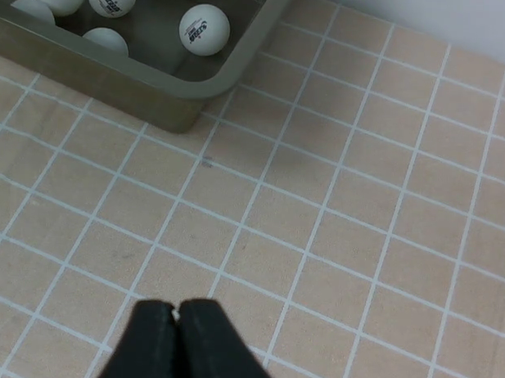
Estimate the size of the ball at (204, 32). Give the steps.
Real size ≈ 3.9 cm
Edge pixels: (204, 4), (204, 56)
Size in pixels = 56 − 4 = 52 px
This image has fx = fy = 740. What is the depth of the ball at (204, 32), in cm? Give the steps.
Distance from the camera = focal length × real size ÷ size in pixels = 740 × 3.9 ÷ 52 = 55.5 cm
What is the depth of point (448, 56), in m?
0.610
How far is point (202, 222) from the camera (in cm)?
51.5
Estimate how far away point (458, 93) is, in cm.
58.9
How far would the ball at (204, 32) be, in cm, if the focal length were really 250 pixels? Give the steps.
Distance from the camera = focal length × real size ÷ size in pixels = 250 × 3.9 ÷ 52 = 18.8 cm
